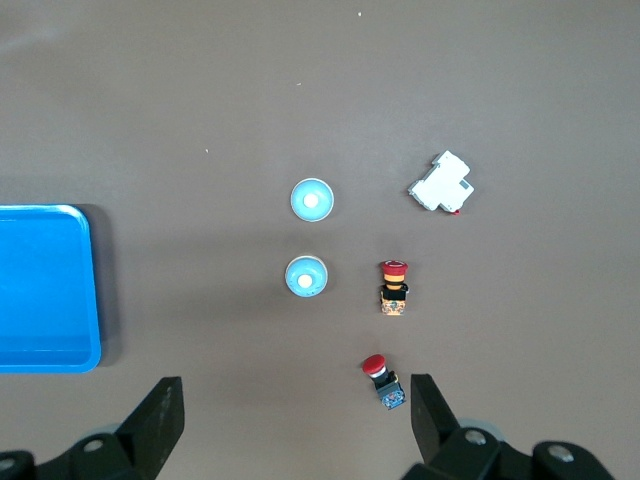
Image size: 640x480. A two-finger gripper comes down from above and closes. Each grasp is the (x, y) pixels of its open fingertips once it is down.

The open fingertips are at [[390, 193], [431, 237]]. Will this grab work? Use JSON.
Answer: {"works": false, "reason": "misses"}

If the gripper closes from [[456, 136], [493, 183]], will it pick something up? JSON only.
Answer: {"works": false, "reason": "misses"}

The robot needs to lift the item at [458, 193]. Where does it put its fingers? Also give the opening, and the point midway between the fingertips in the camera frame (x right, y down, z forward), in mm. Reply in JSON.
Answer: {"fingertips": [[416, 172], [465, 202]], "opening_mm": 85, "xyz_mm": [173, -79, 563]}

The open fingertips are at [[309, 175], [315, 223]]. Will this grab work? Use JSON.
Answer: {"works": true}

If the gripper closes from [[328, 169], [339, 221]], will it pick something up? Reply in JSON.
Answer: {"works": false, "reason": "slips"}

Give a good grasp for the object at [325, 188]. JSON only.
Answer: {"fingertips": [[300, 174], [323, 224]]}

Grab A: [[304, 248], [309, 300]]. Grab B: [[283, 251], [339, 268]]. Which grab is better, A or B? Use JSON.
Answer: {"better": "A", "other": "slips"}

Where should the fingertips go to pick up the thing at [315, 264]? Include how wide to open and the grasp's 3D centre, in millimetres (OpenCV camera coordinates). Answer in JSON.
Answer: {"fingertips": [[282, 265], [332, 283]], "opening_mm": 81, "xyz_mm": [-23, 50, 588]}

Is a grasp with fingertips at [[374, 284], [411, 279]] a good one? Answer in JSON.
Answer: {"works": true}

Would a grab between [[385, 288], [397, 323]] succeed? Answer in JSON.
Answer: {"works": false, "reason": "finger_hits_object"}

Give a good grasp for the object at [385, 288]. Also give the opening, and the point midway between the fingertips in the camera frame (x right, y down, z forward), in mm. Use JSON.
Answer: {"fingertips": [[375, 286], [412, 286]], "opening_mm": 57, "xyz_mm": [108, 68, 586]}

